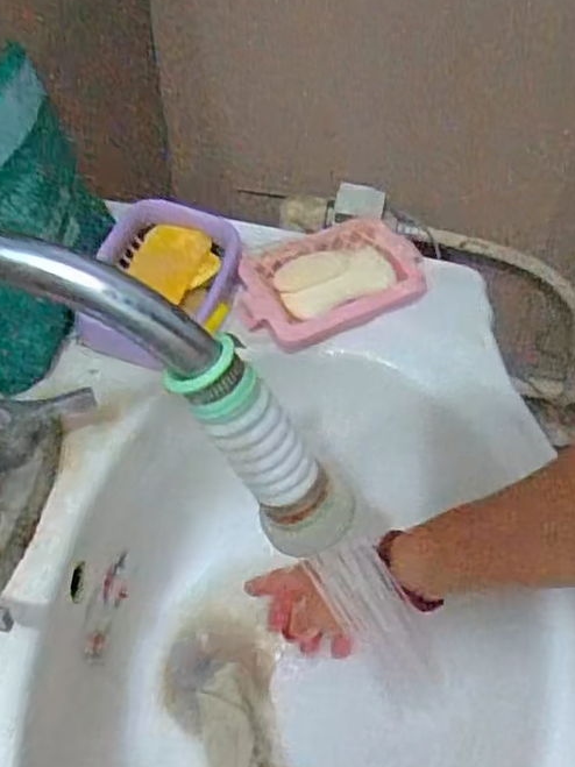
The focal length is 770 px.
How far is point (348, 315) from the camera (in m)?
0.567
